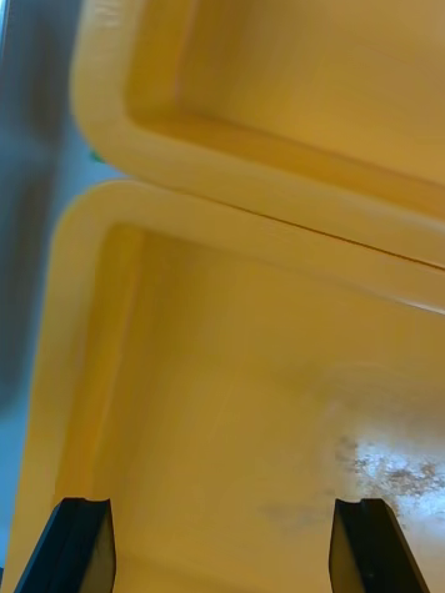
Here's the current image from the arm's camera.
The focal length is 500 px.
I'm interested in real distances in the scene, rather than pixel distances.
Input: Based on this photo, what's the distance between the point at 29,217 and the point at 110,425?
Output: ~11.8 centimetres
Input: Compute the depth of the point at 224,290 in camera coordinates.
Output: ~23.5 centimetres
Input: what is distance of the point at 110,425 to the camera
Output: ~27.1 centimetres
